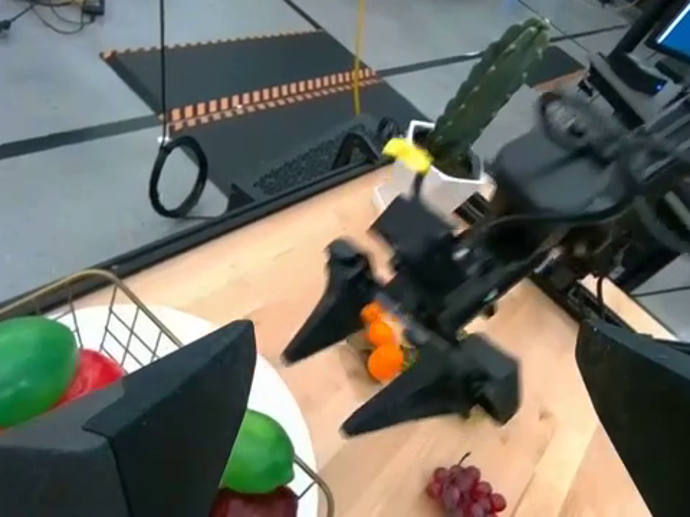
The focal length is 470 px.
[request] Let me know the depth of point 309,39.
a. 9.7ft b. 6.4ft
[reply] a
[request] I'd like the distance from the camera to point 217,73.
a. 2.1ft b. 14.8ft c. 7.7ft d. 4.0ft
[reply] c
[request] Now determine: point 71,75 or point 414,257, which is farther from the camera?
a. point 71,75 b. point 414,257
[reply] a
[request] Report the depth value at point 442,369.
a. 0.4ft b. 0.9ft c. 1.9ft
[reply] b
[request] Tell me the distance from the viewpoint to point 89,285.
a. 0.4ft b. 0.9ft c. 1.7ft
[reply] c
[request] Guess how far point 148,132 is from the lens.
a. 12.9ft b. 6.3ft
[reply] b
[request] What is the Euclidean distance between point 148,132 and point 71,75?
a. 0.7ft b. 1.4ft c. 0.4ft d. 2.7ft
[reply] b
